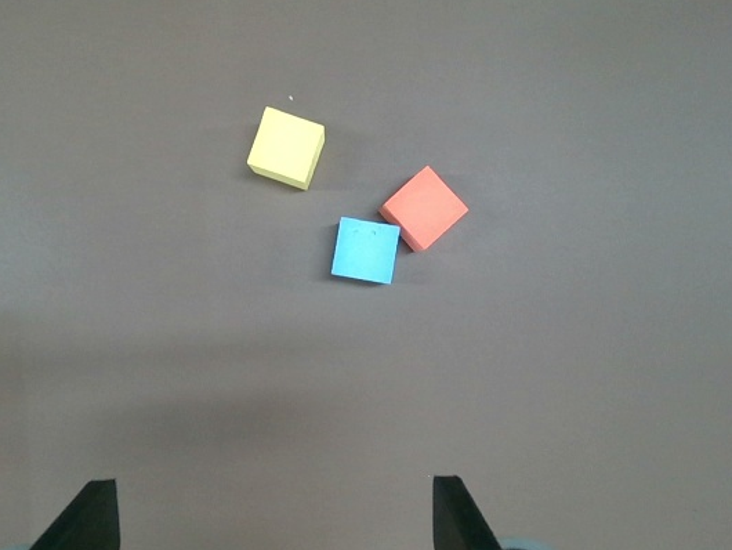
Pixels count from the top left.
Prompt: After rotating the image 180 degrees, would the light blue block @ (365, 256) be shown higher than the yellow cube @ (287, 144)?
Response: yes

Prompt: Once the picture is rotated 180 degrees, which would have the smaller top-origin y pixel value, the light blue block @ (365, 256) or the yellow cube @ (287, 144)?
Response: the light blue block

